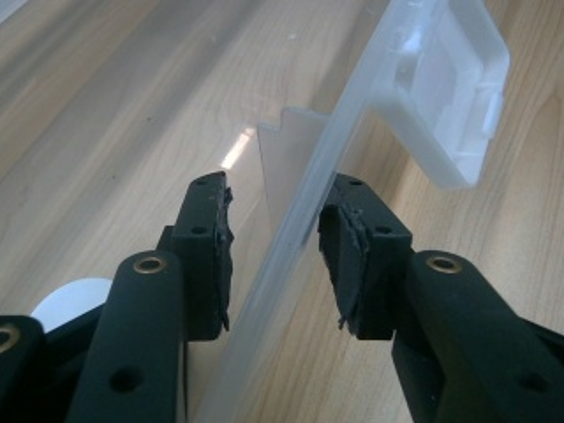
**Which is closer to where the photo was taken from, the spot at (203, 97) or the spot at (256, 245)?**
the spot at (256, 245)

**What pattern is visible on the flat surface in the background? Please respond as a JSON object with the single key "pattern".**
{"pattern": "wood grain"}

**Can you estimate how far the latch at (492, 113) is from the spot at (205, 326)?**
12.6 centimetres

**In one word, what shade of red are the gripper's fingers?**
Black

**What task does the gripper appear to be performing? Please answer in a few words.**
Grasping a clear plastic edge

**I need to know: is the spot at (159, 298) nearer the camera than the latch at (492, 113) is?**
yes

